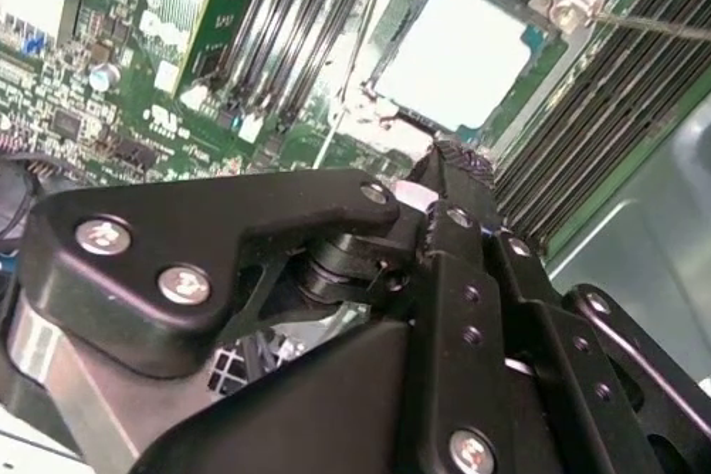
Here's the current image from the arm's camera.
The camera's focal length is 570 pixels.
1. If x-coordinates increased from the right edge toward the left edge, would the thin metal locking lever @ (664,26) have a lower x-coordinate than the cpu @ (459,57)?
Yes.
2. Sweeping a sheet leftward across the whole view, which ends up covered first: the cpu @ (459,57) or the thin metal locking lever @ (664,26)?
The thin metal locking lever.
